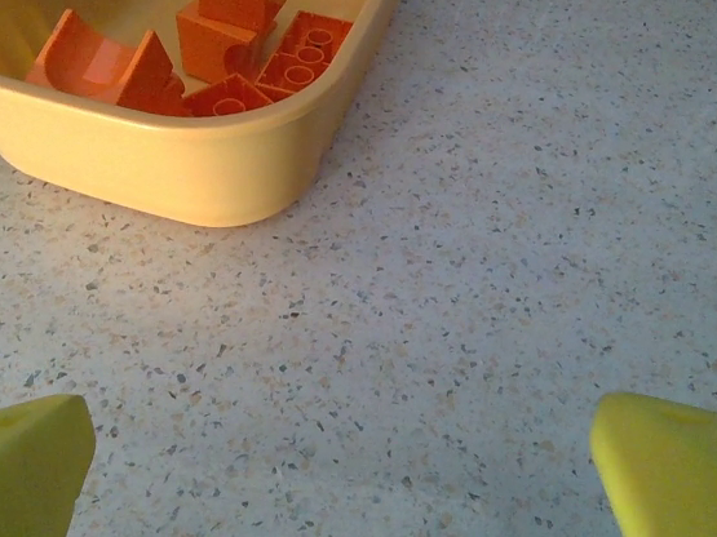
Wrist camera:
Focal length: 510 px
With respect to the fingers, the orange lego near (79, 62) is located on the left.
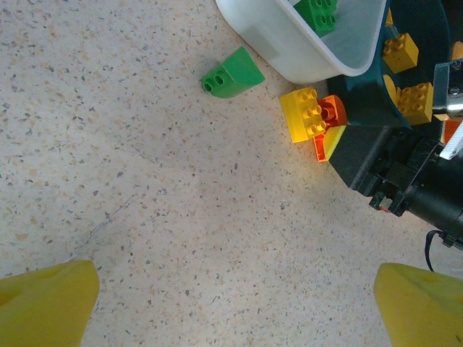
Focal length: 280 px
With respect to the fingers, the small yellow lego near (415, 99) is located on the right.
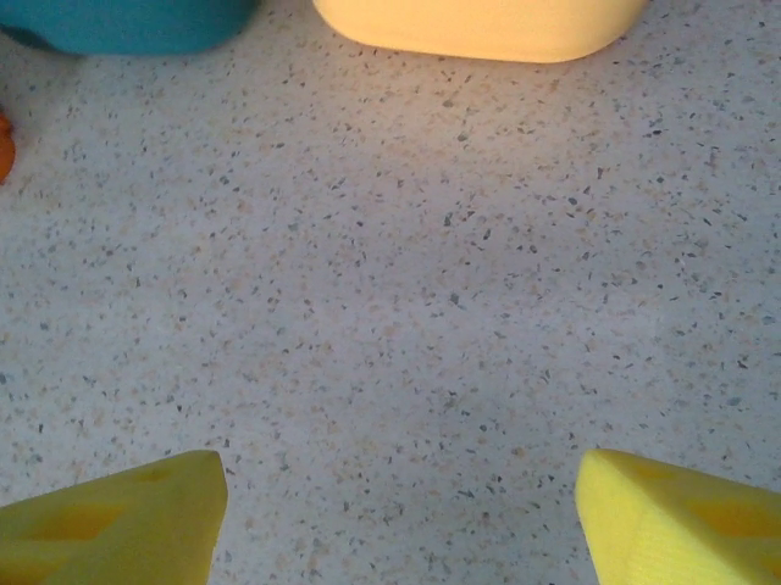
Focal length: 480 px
With respect to the fingers, the teal container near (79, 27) is located on the left.
